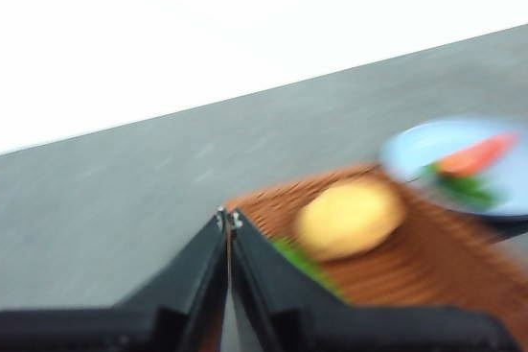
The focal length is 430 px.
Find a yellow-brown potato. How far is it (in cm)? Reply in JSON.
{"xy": [349, 218], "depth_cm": 37.9}
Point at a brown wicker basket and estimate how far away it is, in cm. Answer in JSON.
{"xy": [413, 260], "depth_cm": 39.1}
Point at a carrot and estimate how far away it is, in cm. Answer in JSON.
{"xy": [474, 155], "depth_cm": 51.2}
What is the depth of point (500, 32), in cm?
90.8
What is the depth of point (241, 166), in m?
0.60
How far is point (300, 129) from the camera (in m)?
0.66
